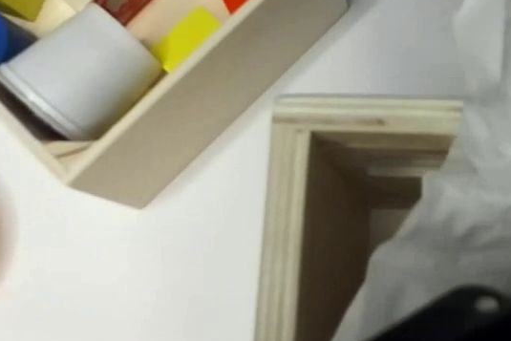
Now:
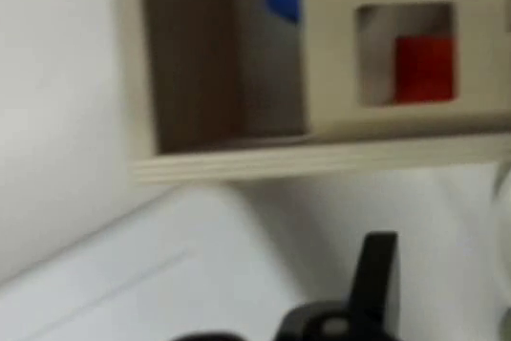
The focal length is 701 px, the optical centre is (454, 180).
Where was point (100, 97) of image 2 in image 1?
out of view
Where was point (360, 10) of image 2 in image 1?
out of view
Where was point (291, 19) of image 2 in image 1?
out of view
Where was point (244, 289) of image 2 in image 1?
out of view
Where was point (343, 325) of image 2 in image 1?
on the gripper
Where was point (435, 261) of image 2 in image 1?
out of view
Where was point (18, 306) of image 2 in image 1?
out of view
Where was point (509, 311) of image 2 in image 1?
out of view
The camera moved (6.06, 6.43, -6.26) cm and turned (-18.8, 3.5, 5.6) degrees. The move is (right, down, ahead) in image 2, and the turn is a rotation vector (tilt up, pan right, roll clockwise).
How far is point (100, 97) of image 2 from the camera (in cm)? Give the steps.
Same point in image 1: out of view, so can't triangulate
Depth by eye ~ 37.3 cm
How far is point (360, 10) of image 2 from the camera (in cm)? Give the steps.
Same point in image 1: out of view, so can't triangulate
Depth by eye ~ 25.2 cm
